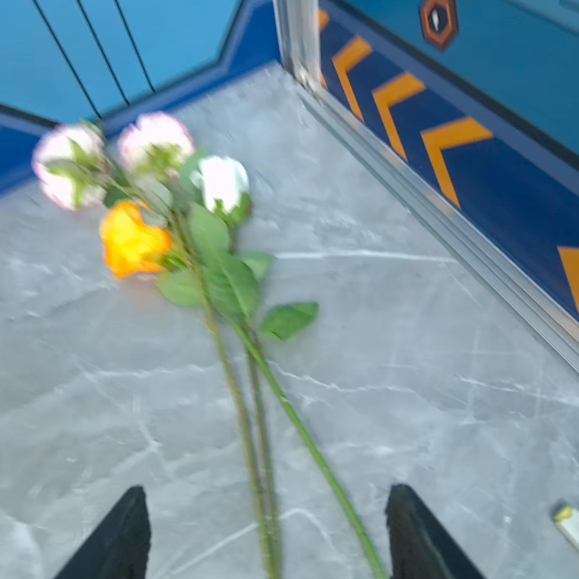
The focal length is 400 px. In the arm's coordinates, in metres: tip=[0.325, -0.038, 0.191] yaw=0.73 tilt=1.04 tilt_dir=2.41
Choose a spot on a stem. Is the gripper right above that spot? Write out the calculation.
Stem: pixel (247, 340)
Going straight down, the gripper lands at: (315, 530)
Offset right in the picture ≈ -0.045 m
Offset up in the picture ≈ 0.121 m
Picture right, in the arm's axes = (cos(yaw), sin(yaw)) = (cos(0.73), sin(0.73)) = (0.745, 0.667)
Picture up, in the arm's axes = (-sin(yaw), cos(yaw)) = (-0.667, 0.745)
Move = offset right · picture right + offset up · picture up = -0.045 · (0.745, 0.667) + 0.121 · (-0.667, 0.745) = (-0.114, 0.060) m
Goal = tip + move = (0.325, -0.038) + (-0.114, 0.060) = (0.211, 0.022) m
Distance to move = √((-0.114)² + 0.060²) = 0.129 m
Lined up (within 0.02 m)? 0.129 ≥ 0.02, so no
